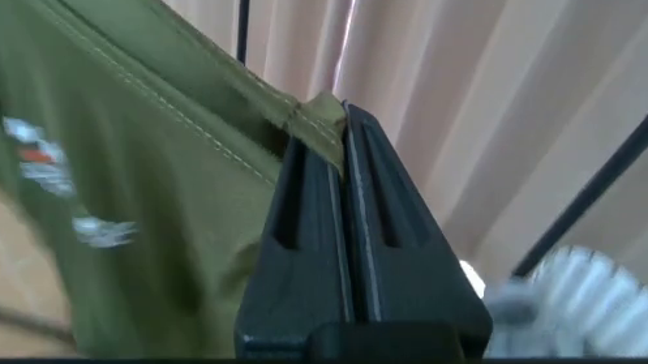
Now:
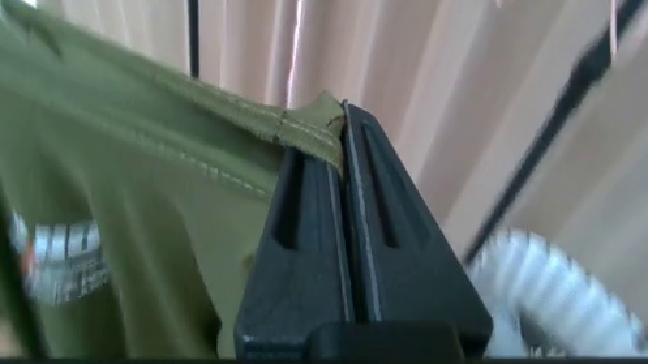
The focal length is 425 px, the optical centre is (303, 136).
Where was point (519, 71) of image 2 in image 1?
[597, 71]
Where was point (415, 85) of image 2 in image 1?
[475, 80]
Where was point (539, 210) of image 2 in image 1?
[602, 225]
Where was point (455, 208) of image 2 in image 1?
[504, 213]
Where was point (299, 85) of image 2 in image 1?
[347, 72]
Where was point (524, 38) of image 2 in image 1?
[608, 35]
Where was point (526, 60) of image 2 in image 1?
[606, 60]
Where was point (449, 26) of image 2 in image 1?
[520, 18]
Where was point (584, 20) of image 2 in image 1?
out of view
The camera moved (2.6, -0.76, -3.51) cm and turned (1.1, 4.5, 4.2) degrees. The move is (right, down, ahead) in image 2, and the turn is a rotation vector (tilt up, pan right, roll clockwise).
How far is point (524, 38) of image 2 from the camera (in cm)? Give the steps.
Same point in image 1: (608, 35)
Lens distortion: small
Corrected for the turn = (608, 35) rotated by (-1.1, -4.5, -4.2) degrees = (552, 29)
Shift in x = 552 - 524 = 28 px
Pixels from centre = 552 - 303 = 249 px
Depth = (focal length * move right - pixels from centre * move ahead) / shift = (425 * 2.6 - 249 * (-3.51)) / 28 = (1105 - (-873.99)) / 28 = 1978.99 / 28 = 70.7 cm
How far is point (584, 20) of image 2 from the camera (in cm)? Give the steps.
Same point in image 1: out of view, so can't triangulate
Depth ~ 63.0 cm
